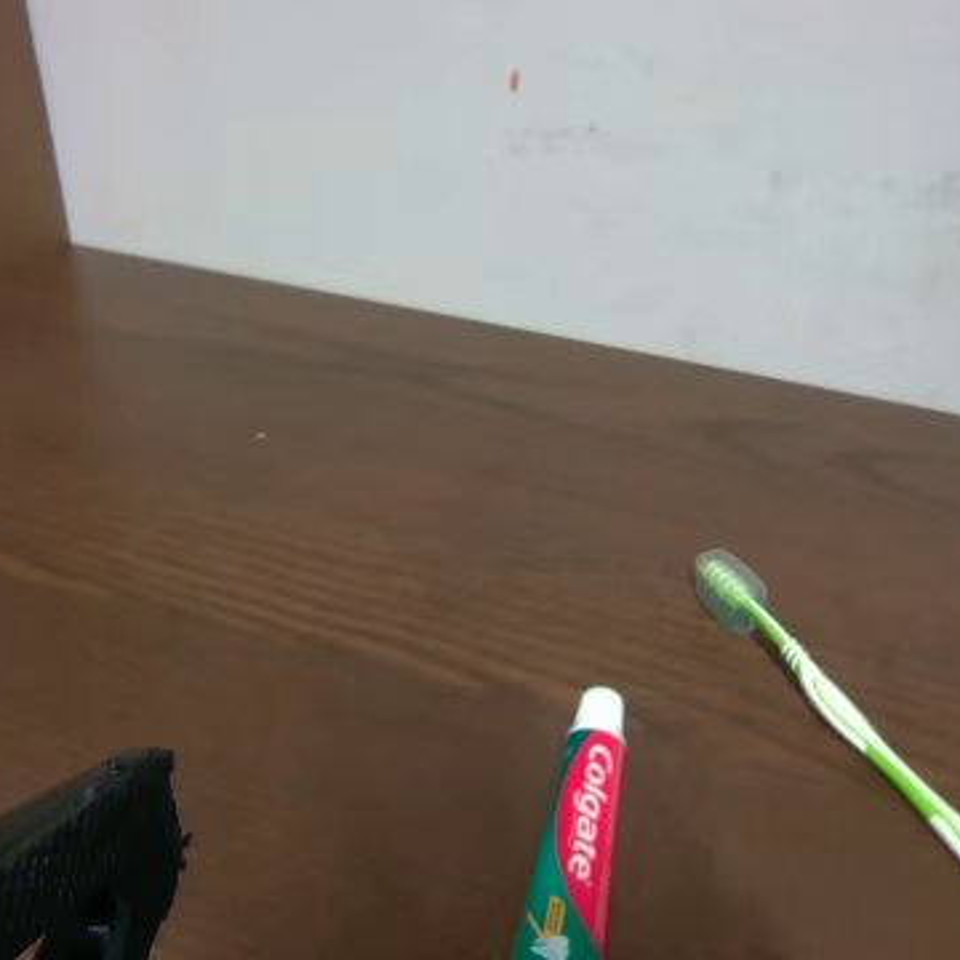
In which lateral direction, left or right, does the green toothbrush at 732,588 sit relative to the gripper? right
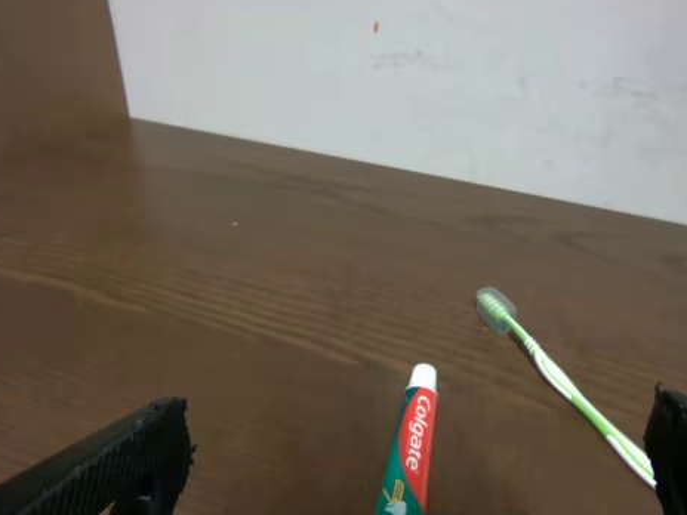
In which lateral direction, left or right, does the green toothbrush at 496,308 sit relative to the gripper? right
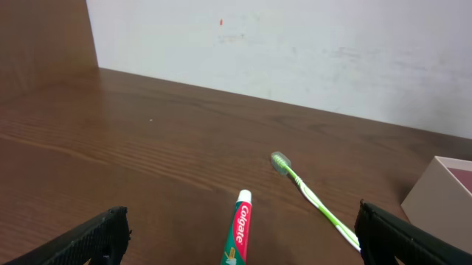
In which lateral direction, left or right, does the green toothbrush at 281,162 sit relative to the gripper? right
